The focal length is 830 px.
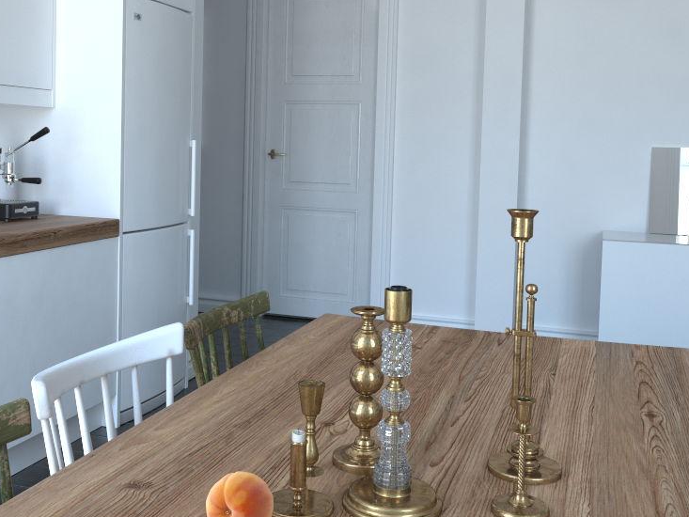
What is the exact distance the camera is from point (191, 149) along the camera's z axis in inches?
155

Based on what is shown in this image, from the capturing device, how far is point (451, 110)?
5.17m

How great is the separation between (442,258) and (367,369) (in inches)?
160

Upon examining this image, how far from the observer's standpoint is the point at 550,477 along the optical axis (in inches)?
50.7

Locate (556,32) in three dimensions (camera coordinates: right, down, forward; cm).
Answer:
(128, -136, 493)

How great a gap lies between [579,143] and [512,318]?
44.3 inches

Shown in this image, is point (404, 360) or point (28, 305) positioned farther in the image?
point (28, 305)

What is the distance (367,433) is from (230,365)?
77 cm

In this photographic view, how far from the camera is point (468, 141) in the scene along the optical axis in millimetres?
5163

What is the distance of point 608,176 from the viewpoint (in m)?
4.95

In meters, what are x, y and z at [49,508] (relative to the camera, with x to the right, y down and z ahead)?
(-0.40, 0.33, 1.13)

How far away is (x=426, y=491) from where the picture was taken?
3.92ft

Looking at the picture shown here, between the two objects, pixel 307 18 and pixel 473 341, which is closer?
pixel 473 341

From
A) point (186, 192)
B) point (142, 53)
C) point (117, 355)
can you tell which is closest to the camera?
point (117, 355)

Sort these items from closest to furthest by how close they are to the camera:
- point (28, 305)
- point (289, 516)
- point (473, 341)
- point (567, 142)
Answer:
point (289, 516) → point (473, 341) → point (28, 305) → point (567, 142)

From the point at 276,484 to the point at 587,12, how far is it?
4.32m

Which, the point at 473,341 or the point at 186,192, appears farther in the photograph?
the point at 186,192

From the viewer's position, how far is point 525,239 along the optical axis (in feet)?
4.20

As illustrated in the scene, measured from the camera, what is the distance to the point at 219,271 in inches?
228

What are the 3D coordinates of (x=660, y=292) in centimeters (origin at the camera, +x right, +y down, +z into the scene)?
(166, 18, 442)

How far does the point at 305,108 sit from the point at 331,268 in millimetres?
1091

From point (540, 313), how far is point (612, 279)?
760 mm

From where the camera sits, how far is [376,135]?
5.30 meters
